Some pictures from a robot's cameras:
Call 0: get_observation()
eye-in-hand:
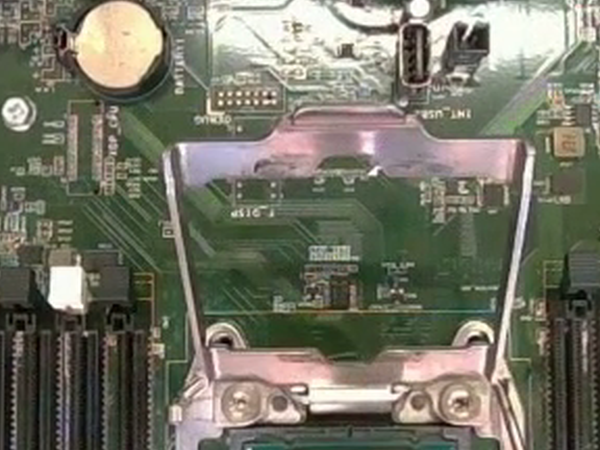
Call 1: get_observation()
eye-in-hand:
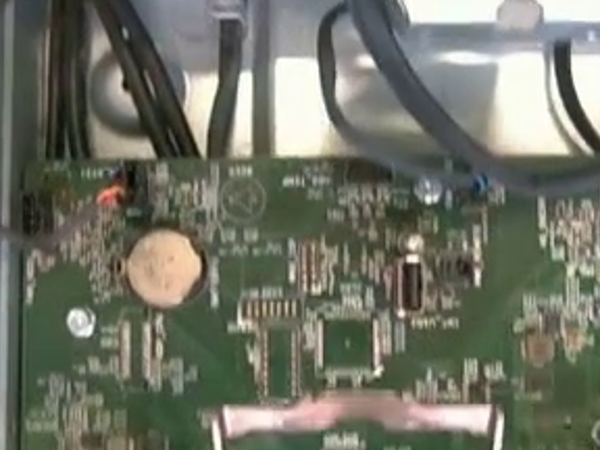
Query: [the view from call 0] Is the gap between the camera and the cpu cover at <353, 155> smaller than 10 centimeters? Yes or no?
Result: no
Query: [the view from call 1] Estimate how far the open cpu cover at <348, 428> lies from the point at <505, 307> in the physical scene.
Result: About 5.3 centimeters, straight-line.
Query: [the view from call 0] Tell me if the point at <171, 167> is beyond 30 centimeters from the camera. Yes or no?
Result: no
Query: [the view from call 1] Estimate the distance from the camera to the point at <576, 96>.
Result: It's about 22.7 centimeters away.
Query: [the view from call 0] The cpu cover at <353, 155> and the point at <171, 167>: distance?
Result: I get 4.0 centimeters.
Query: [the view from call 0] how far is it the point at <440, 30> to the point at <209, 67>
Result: That's roughly 5.3 centimeters.
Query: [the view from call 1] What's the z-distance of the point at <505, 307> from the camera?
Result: 22.0 centimeters from the camera.
